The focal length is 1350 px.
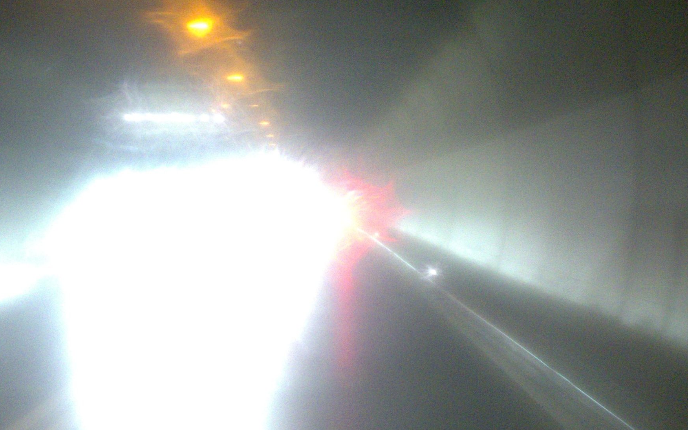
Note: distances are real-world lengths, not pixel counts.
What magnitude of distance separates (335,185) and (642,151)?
640 inches

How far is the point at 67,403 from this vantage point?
10.0 metres

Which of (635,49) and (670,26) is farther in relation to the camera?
(635,49)

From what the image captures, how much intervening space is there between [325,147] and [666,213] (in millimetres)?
17771

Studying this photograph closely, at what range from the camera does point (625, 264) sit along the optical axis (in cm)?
1517

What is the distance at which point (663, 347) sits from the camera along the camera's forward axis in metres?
12.2

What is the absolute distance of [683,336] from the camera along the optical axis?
40.3ft

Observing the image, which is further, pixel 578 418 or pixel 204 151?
pixel 204 151

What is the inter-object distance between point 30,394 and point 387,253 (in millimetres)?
22132

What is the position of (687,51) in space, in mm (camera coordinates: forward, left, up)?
(11889, -3030, 1430)

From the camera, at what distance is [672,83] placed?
1314 cm

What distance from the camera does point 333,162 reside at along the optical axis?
30.9 m

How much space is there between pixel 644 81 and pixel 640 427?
6544mm

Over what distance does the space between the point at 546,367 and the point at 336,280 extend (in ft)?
63.9

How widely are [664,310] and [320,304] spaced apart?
60.5 feet

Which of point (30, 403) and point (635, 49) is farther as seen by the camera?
point (635, 49)

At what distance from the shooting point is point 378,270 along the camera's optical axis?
101ft

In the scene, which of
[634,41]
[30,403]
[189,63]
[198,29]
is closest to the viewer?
[30,403]

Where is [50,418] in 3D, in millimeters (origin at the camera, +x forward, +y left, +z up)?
(9318, 2038, -1400)

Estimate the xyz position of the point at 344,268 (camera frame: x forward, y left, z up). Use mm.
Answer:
(30859, -15, -1222)

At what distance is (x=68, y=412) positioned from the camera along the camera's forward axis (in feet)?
30.6

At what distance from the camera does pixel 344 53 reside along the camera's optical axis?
111 ft

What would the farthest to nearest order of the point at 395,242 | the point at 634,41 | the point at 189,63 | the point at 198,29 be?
the point at 189,63 > the point at 395,242 > the point at 198,29 > the point at 634,41
